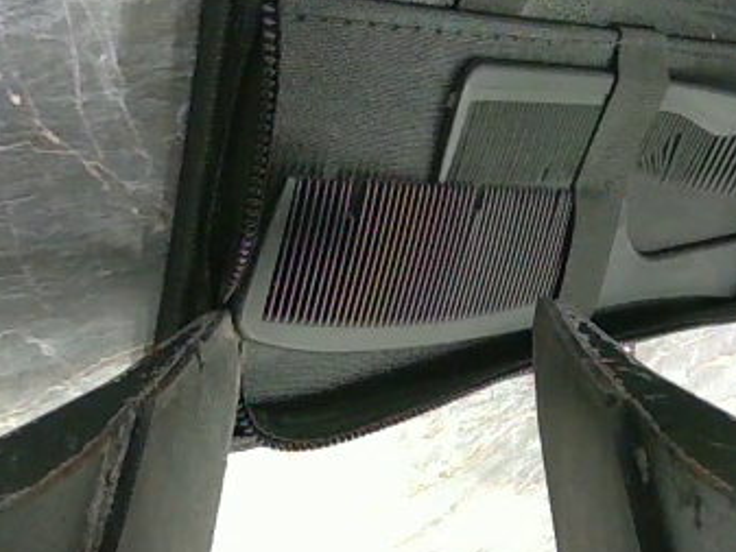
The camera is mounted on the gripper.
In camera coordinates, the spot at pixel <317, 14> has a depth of 13.4 centimeters.
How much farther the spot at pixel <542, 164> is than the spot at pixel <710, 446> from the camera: 10.0 centimeters.
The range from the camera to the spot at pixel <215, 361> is 13.3 centimeters.
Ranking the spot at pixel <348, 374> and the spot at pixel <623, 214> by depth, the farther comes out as the spot at pixel <623, 214>.
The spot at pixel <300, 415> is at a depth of 17.0 centimeters.
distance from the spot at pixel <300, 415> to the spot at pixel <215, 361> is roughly 4.2 centimeters
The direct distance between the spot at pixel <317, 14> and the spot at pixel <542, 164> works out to 7.2 centimeters.
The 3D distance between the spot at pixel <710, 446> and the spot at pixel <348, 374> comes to 9.8 centimeters.
